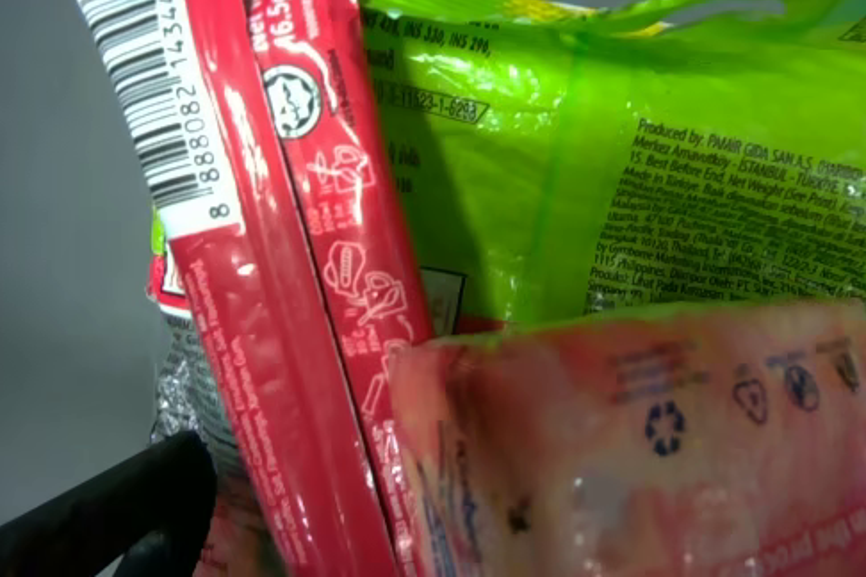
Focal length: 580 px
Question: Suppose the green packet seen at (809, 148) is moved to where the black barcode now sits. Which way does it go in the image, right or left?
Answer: left

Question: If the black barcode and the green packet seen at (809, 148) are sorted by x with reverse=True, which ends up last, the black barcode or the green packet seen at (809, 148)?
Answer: the black barcode

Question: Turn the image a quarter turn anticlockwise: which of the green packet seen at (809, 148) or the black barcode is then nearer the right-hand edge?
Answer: the green packet

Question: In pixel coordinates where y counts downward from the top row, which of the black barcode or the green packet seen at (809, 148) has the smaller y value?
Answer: the black barcode

